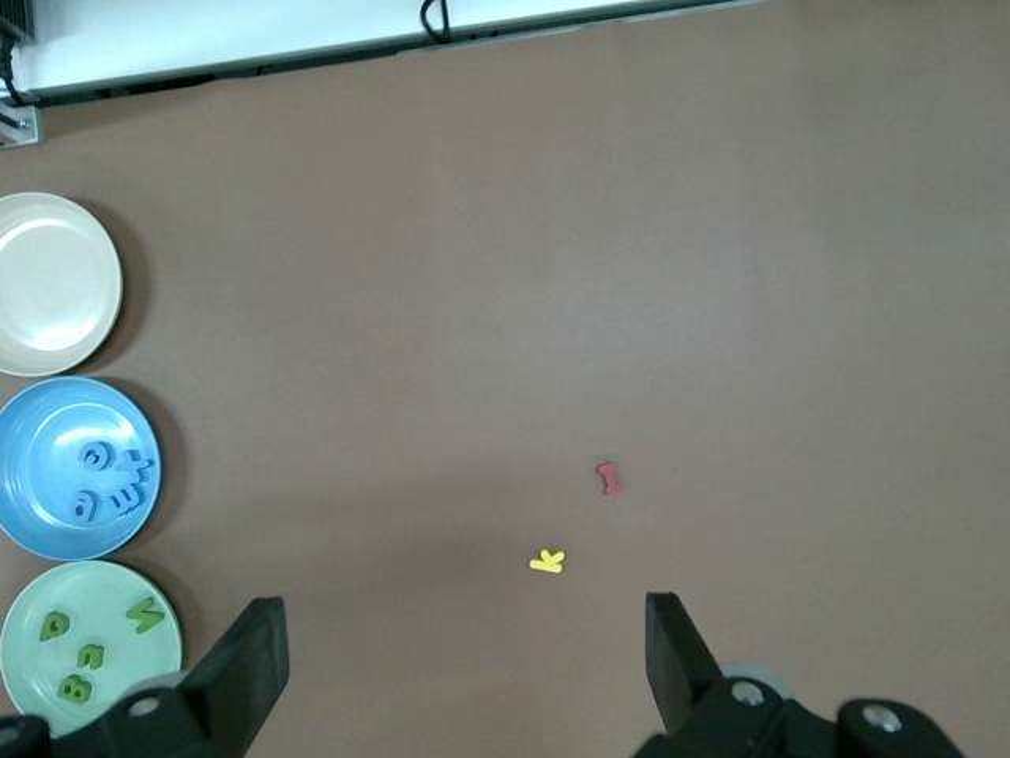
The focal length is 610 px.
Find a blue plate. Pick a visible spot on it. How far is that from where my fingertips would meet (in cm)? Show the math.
Where the fingertips would meet: at (468, 604), depth ≈ 16.4 cm
Blue plate: at (79, 449), depth ≈ 66.0 cm
Ahead = object depth - fingertip depth = 66.0 - 16.4 = 49.6 cm
Right of the fingertips ≈ -45.7 cm
Down from the fingertips ≈ 1.4 cm
Straight-line distance = √(ahead² + right² + down²) = √(49.6² + (-45.7)² + 1.4²) = 67.5 cm
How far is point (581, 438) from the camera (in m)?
0.643
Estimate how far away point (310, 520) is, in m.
0.657
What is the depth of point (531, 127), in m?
0.646
